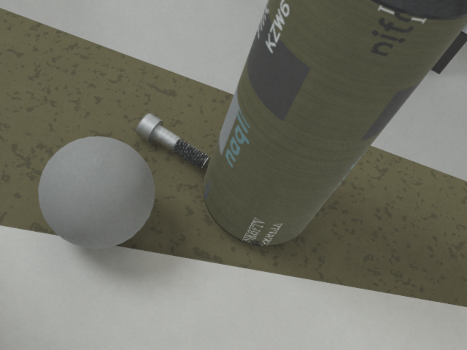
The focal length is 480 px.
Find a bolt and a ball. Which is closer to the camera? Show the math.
Bolt: pixel (170, 141), depth: about 22.5 cm
Ball: pixel (96, 192), depth: about 16.5 cm
Compare the depths: 16.5 < 22.5
Closer: ball
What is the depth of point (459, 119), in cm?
134.8
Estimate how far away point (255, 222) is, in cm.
19.6
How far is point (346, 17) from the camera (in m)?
0.116
